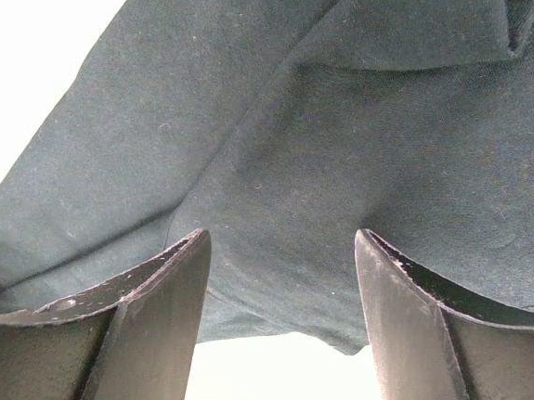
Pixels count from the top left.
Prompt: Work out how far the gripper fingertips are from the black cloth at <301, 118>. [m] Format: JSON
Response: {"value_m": 0.049}

